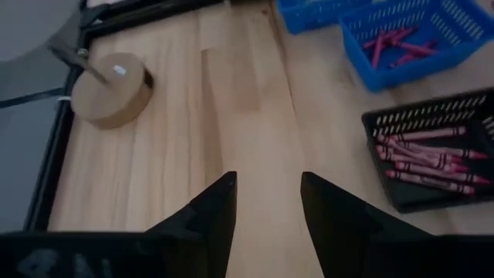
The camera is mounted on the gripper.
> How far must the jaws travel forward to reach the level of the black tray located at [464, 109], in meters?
0.179 m
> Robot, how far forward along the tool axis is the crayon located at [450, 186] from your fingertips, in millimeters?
140 mm
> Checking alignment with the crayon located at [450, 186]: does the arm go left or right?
right
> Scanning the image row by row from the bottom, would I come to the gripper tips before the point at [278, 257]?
no
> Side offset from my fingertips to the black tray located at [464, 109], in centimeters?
23.2 cm to the right
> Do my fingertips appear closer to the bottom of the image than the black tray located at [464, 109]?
yes
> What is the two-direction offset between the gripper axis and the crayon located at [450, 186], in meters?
0.208 m to the right, 0.082 m down
